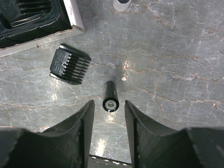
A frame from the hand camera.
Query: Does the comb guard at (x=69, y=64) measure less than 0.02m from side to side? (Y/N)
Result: N
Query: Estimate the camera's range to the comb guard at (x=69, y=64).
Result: 18.7cm or so.
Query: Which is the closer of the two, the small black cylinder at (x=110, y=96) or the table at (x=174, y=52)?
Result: The nearer one is the small black cylinder.
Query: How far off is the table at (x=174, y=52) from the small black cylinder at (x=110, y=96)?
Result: The distance is about 12.3cm.
